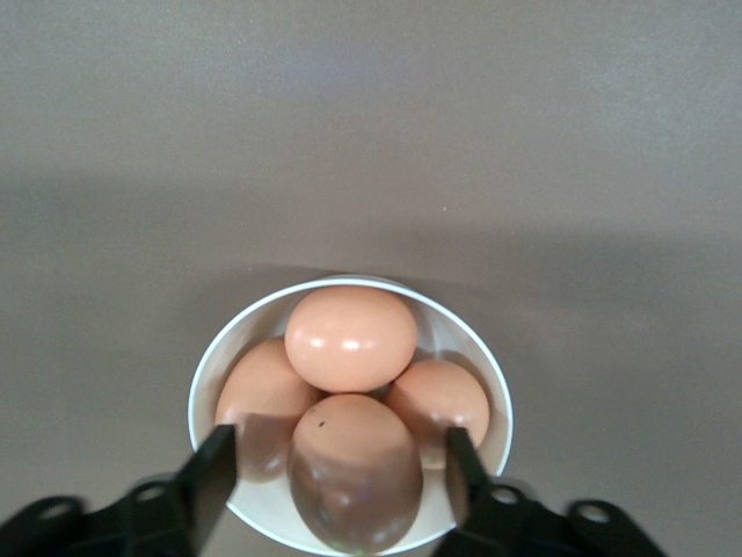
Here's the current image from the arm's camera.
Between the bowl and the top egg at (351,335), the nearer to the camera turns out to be the top egg.
